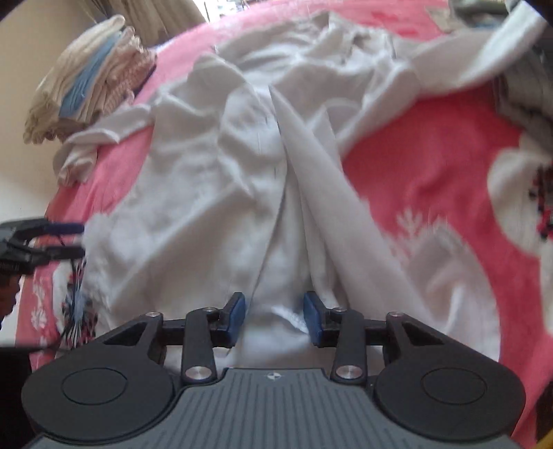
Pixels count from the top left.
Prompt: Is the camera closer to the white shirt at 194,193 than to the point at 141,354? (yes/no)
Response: No.

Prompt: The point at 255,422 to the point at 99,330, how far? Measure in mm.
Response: roughly 276 mm

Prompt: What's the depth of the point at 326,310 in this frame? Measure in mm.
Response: It's about 105 mm away.

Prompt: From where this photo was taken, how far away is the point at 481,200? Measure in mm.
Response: Approximately 158 mm.

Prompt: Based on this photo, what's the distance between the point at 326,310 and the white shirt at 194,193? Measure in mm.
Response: I'd say 197 mm.

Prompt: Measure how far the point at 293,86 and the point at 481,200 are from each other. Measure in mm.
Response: It's about 220 mm.

